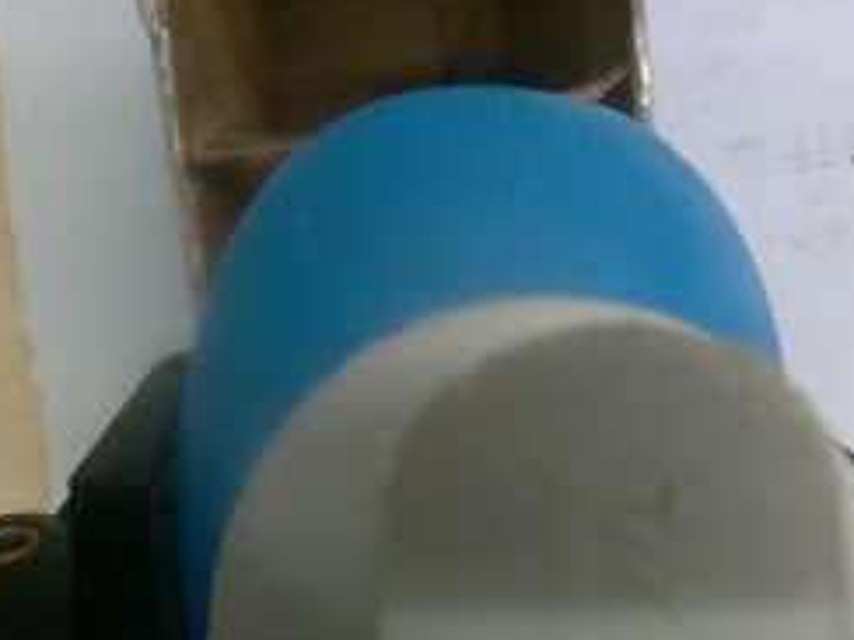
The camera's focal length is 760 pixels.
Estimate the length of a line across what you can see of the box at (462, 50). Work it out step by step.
Physical size ≈ 10.4 cm
Endpoints: (167, 108), (638, 16)
Size in the image = √((638 - 167)² + (108 - 16)²) = 480 px
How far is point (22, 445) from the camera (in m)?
0.368
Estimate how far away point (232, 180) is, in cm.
18.4
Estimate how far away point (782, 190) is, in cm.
32.6
